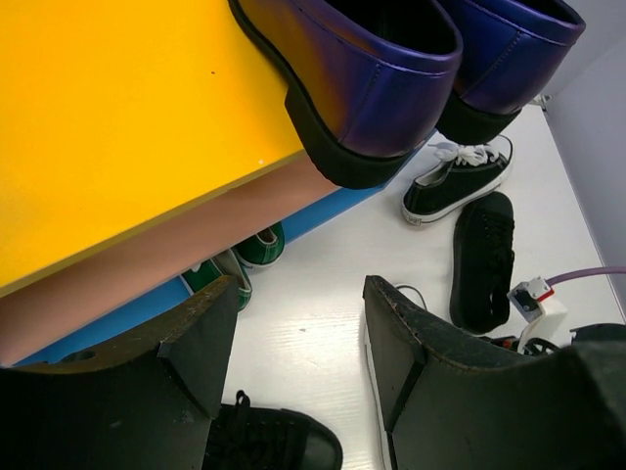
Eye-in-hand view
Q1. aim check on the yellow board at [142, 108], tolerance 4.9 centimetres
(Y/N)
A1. N.

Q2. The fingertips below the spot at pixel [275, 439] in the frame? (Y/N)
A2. N.

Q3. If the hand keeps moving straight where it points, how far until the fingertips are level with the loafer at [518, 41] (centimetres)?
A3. About 17.2 centimetres.

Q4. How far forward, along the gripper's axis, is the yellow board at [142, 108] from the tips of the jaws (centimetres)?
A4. 14.3 centimetres.

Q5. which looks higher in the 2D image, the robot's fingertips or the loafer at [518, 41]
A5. The loafer at [518, 41].

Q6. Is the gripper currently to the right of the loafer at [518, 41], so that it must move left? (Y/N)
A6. N.

